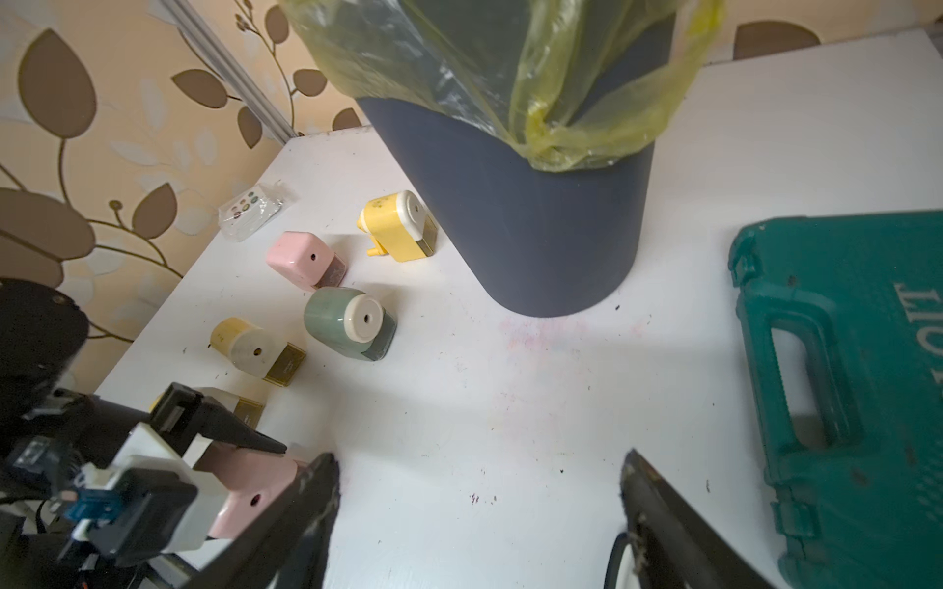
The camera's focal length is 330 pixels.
Q1. Relative to the claw's center line in the wrist camera, how far up or down is the yellow liner at (561, 77)? (Unit: cm) No need to be exact.
A1. up 10

Q2. How much approach distance remains between the fingertips and the green case at (843, 357)? (Unit: cm) No need to be exact. Digits only.
A2. 11

Q3. how far should the hand go to the side and up or down to be in front of the bin at (536, 219)
(Unit: cm) No need to be exact.
A3. right 4, up 3

Q4. What's the sideways correction so the jaws line up with the green case at (843, 357)? (Unit: cm) No need to be exact.
A4. right 23

Q5. Does reaching the yellow liner at (561, 77) mean moving the hand left or right?
A5. right

Q6. How far away along the pointing direction is the yellow liner at (561, 77) from the gripper fingertips? (Unit: cm) No need to be exact. Digits only.
A6. 10

